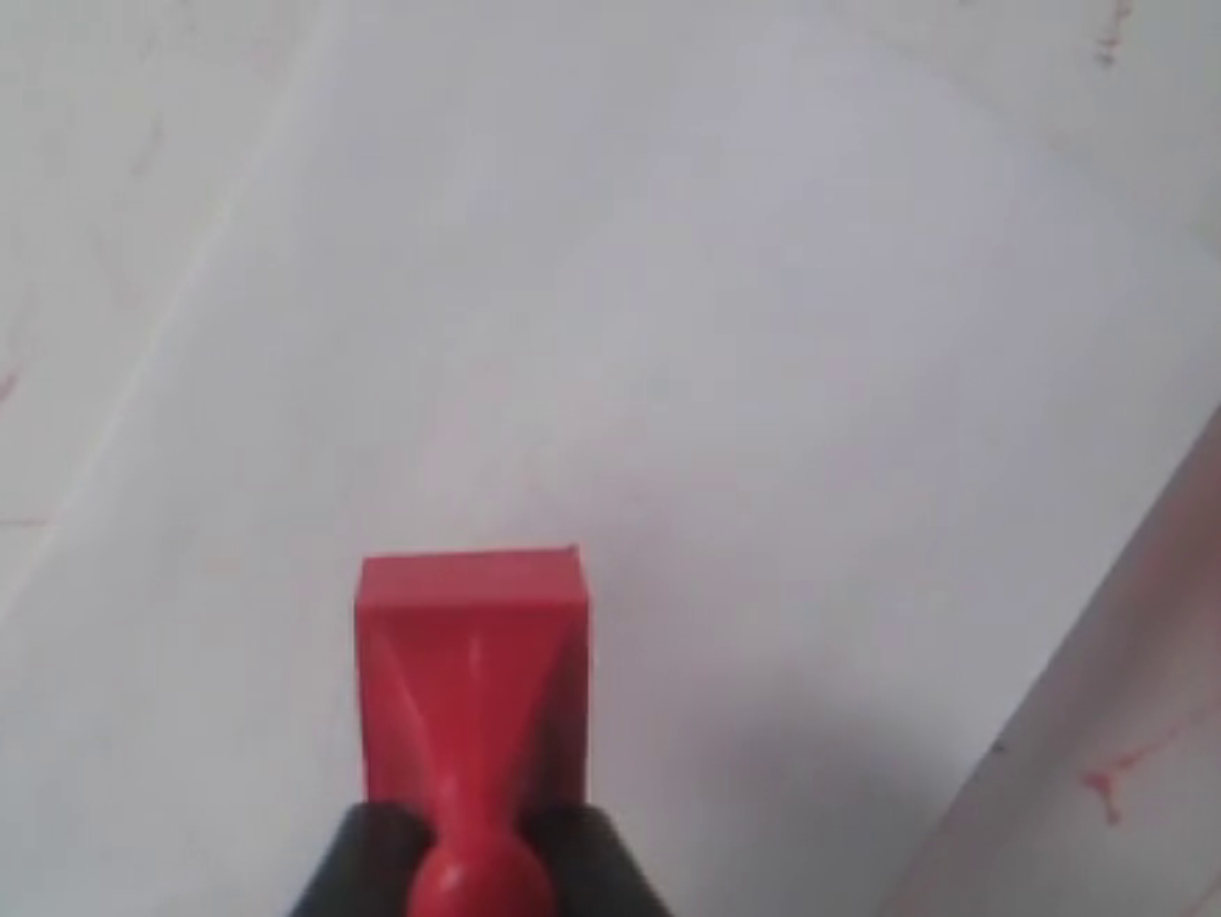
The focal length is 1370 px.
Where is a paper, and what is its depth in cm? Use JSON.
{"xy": [681, 291], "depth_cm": 15.0}
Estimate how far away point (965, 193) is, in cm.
14.6
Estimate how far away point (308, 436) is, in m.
0.154
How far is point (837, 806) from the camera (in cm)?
16.2
